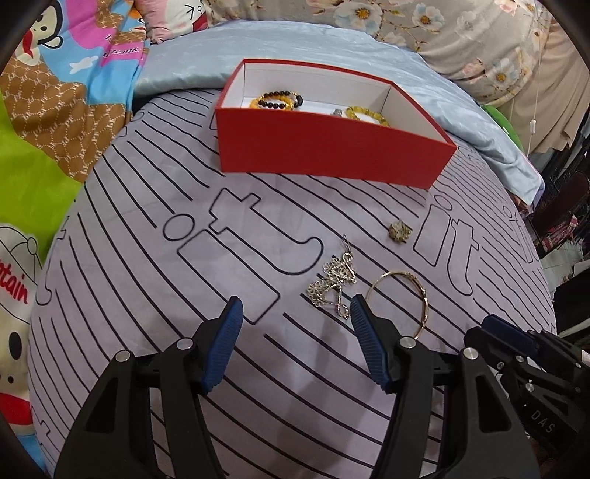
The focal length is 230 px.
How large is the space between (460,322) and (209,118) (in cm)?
34.6

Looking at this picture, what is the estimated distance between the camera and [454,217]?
0.684 feet

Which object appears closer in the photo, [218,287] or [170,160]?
[218,287]

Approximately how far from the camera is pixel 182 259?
14.4cm

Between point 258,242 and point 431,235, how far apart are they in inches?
6.25

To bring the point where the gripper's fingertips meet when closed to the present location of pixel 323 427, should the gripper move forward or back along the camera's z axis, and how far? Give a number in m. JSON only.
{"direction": "back", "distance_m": 0.029}

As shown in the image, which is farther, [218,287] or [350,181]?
[350,181]

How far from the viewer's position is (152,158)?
19.2 cm

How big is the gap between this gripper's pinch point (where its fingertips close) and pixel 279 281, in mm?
22

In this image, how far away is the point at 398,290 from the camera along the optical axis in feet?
0.52

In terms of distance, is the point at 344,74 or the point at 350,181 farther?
the point at 344,74

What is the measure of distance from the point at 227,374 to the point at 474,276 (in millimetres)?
231

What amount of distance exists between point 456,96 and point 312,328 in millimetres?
923

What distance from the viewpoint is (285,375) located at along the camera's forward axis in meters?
0.12

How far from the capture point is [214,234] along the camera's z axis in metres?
0.16

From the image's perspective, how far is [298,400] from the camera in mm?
111

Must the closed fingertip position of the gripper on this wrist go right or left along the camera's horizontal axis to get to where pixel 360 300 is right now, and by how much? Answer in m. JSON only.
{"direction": "right", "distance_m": 0.033}

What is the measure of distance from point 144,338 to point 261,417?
0.287 ft

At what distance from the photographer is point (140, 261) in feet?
0.45

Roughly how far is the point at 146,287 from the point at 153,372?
0.283ft

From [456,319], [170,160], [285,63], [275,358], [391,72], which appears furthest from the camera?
[391,72]

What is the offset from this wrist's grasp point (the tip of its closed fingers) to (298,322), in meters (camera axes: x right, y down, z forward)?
(0.003, 0.018, 0.007)

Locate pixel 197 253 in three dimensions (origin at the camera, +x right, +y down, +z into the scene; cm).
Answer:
(-6.8, 1.0, 14.9)

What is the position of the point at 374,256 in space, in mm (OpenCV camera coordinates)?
(62, 13, 169)

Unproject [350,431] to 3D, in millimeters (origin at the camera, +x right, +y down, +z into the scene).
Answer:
(35, 120, 101)

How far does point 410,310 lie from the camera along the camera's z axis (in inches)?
5.90

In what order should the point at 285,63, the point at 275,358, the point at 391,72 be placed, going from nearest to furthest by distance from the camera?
the point at 275,358, the point at 285,63, the point at 391,72
